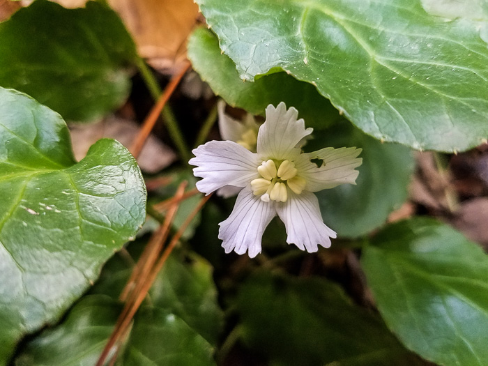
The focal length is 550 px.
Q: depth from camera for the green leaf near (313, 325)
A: 9.4 cm.
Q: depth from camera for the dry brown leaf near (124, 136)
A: 11.0 cm.
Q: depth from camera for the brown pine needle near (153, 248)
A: 9.7 cm.
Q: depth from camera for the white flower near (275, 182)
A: 7.5 cm.
